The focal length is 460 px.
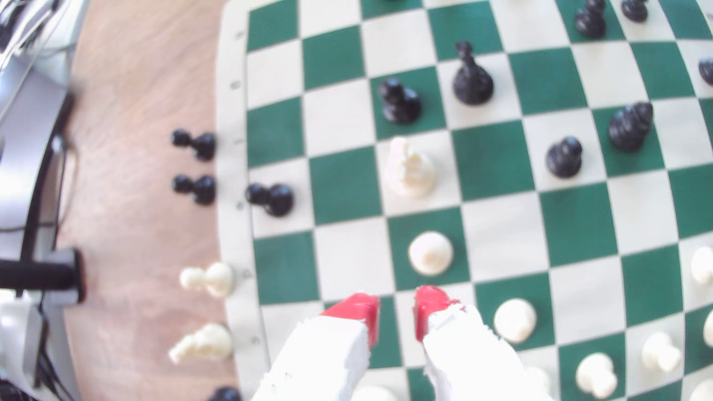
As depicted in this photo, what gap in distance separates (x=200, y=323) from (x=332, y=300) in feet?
0.29

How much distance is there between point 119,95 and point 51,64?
0.18 meters

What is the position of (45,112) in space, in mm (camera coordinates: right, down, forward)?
(-334, -99, 332)

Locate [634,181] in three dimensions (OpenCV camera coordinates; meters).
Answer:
(0.129, -0.014, 0.193)

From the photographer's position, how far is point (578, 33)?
0.688 feet

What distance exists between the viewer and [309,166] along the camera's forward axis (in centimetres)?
24.0

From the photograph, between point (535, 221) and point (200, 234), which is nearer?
point (535, 221)

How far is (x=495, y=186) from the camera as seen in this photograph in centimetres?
21.3

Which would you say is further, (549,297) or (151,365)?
(151,365)

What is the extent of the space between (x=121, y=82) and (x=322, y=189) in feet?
0.68

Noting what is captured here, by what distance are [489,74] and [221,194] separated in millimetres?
162

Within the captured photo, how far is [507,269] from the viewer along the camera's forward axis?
20.6 cm

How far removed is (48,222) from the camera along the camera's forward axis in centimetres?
30.8

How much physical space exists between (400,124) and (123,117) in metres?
0.21

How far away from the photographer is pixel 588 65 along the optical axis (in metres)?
0.21

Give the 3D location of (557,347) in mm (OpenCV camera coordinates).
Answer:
(87, 66, 194)

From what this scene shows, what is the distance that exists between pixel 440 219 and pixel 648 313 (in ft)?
0.39

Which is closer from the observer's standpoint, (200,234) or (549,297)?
(549,297)

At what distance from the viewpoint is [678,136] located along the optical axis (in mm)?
187

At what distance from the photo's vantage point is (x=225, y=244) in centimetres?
24.8

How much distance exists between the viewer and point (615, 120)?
0.19m
